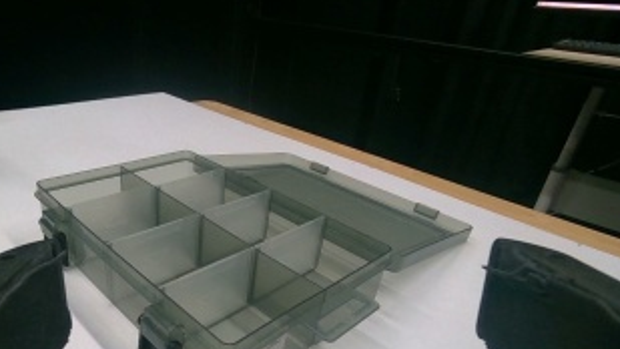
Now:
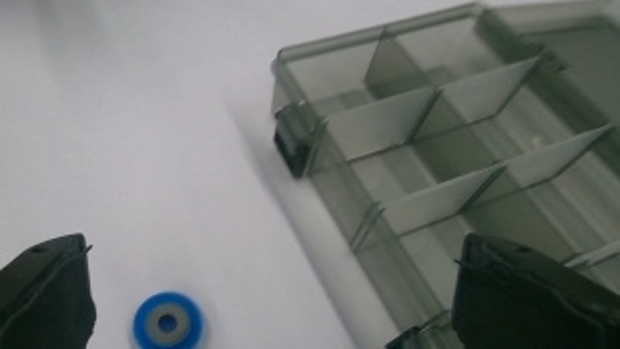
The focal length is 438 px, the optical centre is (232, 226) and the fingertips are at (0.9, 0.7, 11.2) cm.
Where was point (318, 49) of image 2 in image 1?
[71, 181]
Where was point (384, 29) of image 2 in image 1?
[121, 166]
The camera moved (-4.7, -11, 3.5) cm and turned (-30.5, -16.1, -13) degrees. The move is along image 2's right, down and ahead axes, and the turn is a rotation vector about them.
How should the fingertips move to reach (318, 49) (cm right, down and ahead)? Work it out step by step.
In image 1: (71, 181)
Lens distortion: small
Corrected for the turn = (71, 181) rotated by (30.5, 16.1, 13) degrees = (227, -114)
Parallax in y = -114 - 49 = -163 px
Pixels from centre = -114 - 226 = -340 px
Depth = (focal length * move down - pixels from centre * move ahead) / parallax = (438 * (-11) - (-340) * 3.5) / (-163) = (-4818 - (-1190)) / (-163) = -3628 / (-163) = 22.3 cm
Right of the camera = (x - centre x) * depth / focal length = (318 - 232) * 22.3 / 438 = 4.4 cm
Down from the camera = (y - centre y) * depth / focal length = (49 - 226) * 22.3 / 438 = -9.0 cm
From the fingertips = (right, down, depth) - fingertips = (4.4, -9.0, 22.3) - (0.9, 0.7, 11.2) = (3.5, -9.7, 11.1) cm
Between the fingers? no
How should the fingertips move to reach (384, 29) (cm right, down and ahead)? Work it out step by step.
In image 1: (121, 166)
Lens distortion: small
Corrected for the turn = (121, 166) rotated by (30.5, 16.1, 13) degrees = (288, -129)
Parallax in y = -129 - 29 = -158 px
Pixels from centre = -129 - 226 = -355 px
Depth = (focal length * move down - pixels from centre * move ahead) / parallax = (438 * (-11) - (-355) * 3.5) / (-158) = (-4818 - (-1242.5)) / (-158) = -3575.5 / (-158) = 22.6 cm
Right of the camera: about 8.0 cm
Down from the camera: about -10.3 cm
From the fingertips = (right, down, depth) - fingertips = (8.0, -10.3, 22.6) - (0.9, 0.7, 11.2) = (7.1, -11.0, 11.4) cm
Between the fingers? no
